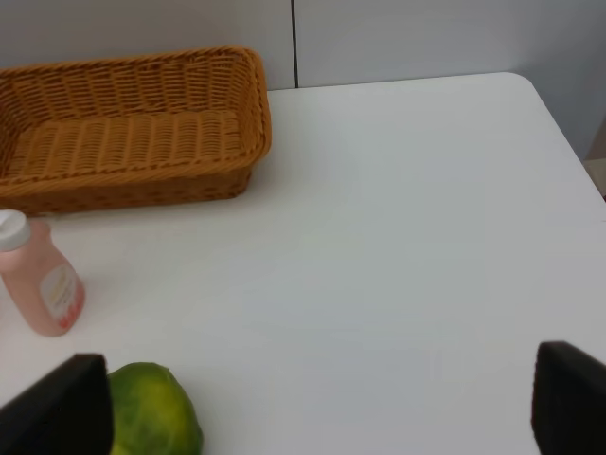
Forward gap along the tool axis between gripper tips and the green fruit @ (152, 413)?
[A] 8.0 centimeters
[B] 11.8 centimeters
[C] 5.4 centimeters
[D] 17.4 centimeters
[D] 17.4 centimeters
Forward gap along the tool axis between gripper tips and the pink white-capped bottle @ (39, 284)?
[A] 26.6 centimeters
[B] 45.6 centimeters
[A] 26.6 centimeters
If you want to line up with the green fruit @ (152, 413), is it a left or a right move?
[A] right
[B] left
[B] left
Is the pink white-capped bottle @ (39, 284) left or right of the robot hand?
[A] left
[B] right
[A] left
